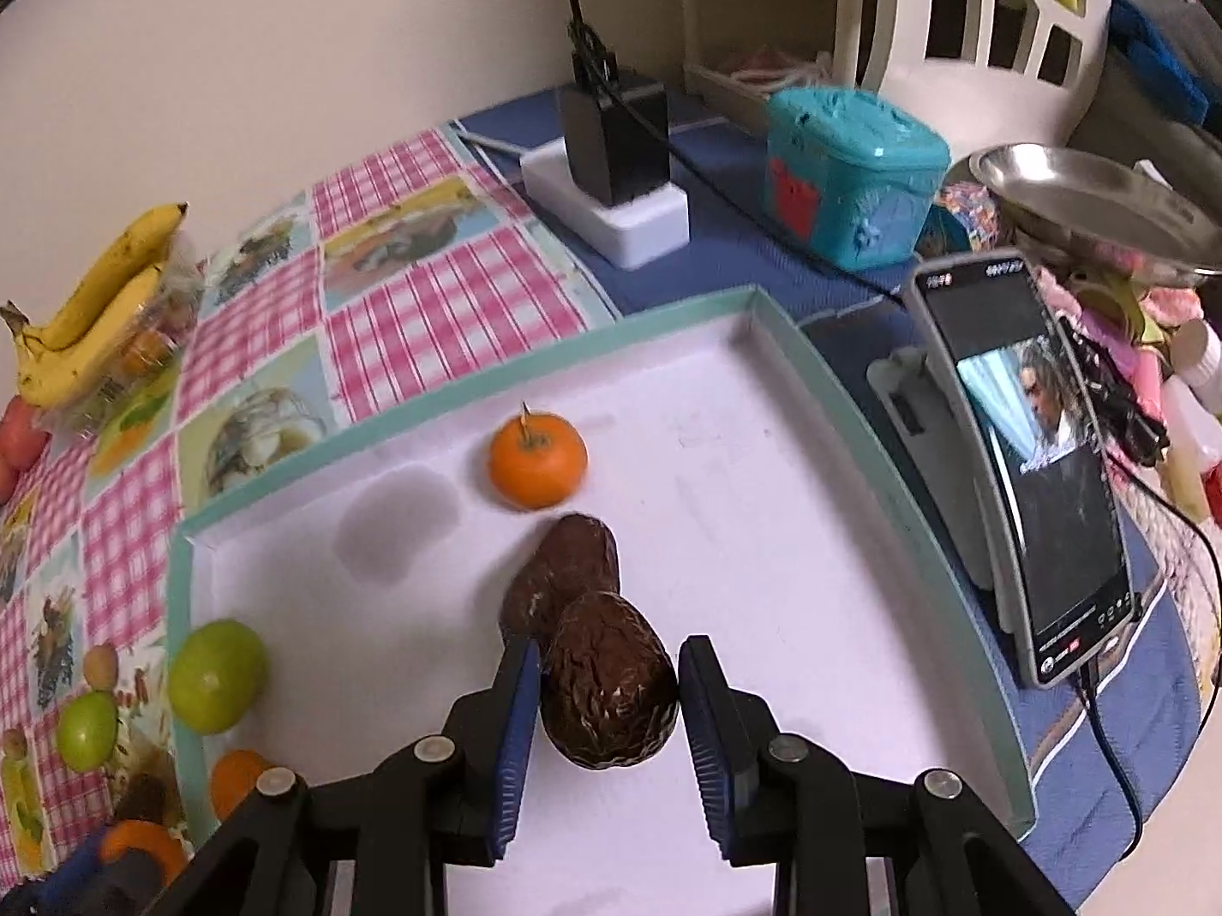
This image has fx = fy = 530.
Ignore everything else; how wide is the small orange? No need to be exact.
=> 3 centimetres
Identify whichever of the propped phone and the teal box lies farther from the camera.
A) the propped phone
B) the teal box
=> B
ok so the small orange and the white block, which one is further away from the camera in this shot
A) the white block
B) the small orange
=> A
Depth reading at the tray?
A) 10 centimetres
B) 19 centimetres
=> B
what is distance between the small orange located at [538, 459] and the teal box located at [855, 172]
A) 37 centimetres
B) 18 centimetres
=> B
